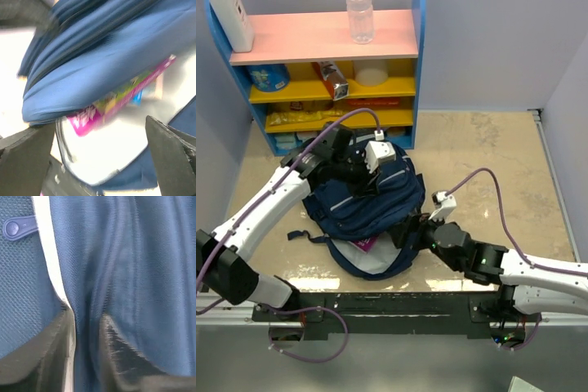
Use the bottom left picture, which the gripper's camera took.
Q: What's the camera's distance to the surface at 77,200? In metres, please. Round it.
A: The surface at 77,200 has a depth from the camera of 0.14m.
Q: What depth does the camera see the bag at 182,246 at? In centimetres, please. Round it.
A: From where the picture was taken, the bag at 182,246 is about 14cm away.
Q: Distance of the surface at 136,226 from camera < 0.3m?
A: yes
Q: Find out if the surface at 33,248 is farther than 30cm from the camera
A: no
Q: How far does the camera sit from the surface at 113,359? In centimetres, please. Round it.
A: The surface at 113,359 has a depth from the camera of 9cm.
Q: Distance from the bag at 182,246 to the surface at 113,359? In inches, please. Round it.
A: Measured point to point, the surface at 113,359 and the bag at 182,246 are 3in apart.
